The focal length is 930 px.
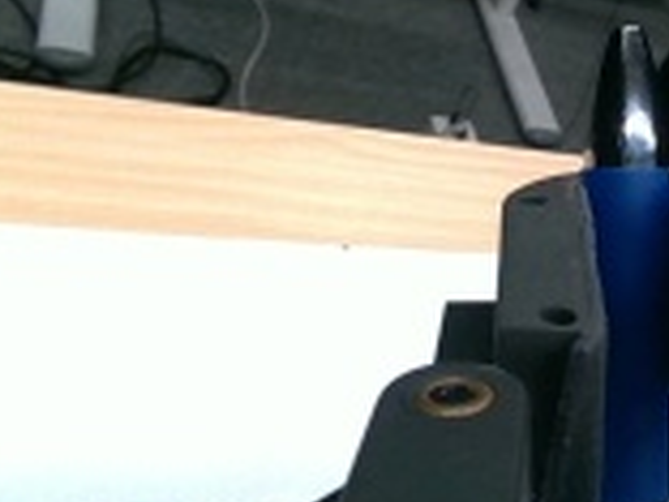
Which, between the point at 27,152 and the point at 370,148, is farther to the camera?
the point at 370,148

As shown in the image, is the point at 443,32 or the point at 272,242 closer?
the point at 272,242

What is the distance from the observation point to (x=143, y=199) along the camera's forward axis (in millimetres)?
396

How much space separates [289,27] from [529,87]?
0.409 m

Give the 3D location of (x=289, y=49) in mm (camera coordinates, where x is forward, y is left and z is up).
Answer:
(1520, 62, 316)

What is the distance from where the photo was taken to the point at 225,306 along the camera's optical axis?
1.133 feet

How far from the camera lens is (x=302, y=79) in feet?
4.854

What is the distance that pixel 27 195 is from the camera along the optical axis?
0.385 metres

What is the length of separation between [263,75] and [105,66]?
0.711 feet

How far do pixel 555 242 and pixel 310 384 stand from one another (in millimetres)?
248

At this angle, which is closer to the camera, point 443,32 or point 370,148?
point 370,148

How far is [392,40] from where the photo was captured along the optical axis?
5.314 feet

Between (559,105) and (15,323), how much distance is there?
4.667 ft

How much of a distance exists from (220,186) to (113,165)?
41 millimetres

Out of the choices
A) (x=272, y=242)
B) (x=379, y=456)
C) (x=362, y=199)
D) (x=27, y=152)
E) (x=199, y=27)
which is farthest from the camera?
(x=199, y=27)

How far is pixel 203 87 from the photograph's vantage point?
1405mm

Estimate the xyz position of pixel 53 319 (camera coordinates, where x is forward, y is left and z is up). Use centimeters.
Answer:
(32.6, 8.6, -2.2)

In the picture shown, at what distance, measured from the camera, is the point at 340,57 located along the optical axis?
154.7cm

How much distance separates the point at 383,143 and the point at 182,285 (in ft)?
0.491

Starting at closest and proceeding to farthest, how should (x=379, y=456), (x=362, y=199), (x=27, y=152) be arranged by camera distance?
(x=379, y=456) → (x=27, y=152) → (x=362, y=199)

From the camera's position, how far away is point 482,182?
46.0cm

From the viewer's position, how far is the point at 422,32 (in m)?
1.659

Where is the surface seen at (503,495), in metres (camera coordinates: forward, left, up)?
(0.061, -0.011, -0.016)
